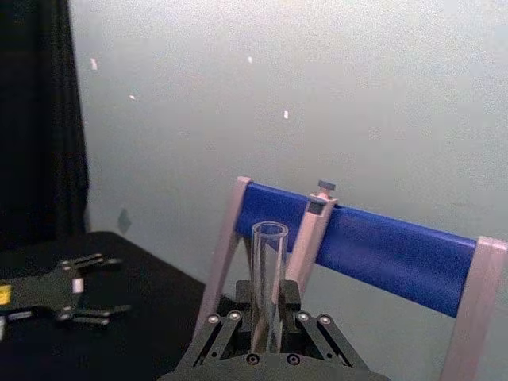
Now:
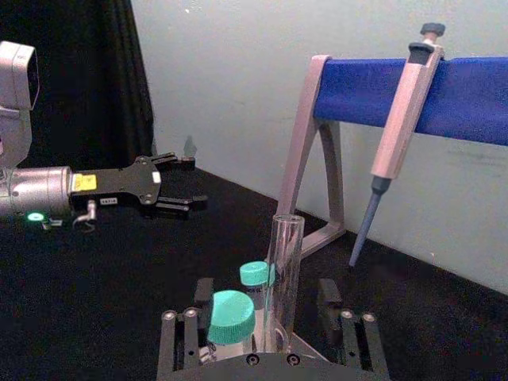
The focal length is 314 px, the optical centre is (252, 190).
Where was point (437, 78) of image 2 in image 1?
[333, 219]
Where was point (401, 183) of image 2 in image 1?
[315, 284]
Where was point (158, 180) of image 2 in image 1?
[79, 288]
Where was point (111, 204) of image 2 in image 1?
[25, 317]
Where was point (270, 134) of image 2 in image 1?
[202, 221]
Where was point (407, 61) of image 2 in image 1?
[307, 208]
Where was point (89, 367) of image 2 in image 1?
out of view
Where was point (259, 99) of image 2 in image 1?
[193, 188]
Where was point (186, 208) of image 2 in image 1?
[106, 321]
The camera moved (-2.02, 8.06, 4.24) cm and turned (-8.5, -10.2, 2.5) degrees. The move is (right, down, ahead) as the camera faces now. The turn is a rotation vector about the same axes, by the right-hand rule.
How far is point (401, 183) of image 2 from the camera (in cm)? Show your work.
In image 1: (315, 284)
Lens distortion: small
Without the rotation = (315, 284) rotated by (8.5, 10.2, -2.5) degrees = (376, 235)
Disparity in y = 235 − 183 = 52 px
Pixels from centre = 235 − 190 = 45 px
Depth = (focal length × move down − pixels from centre × move ahead) ÷ disparity = (314 × 8.06 − 45 × 4.24) ÷ 52 = (2530.84 − 190.8) ÷ 52 = 2340.04 ÷ 52 = 45.0 cm
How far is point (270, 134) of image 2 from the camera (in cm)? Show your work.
In image 1: (202, 221)
Lens distortion: small
Without the rotation = (202, 221) rotated by (8.5, 10.2, -2.5) degrees = (259, 175)
Disparity in y = 175 − 134 = 41 px
Pixels from centre = 175 − 190 = -15 px
Depth = (focal length × move down − pixels from centre × move ahead) ÷ disparity = (314 × 8.06 − (-15) × 4.24) ÷ 41 = (2530.84 − (-63.6)) ÷ 41 = 2594.44 ÷ 41 = 63.3 cm
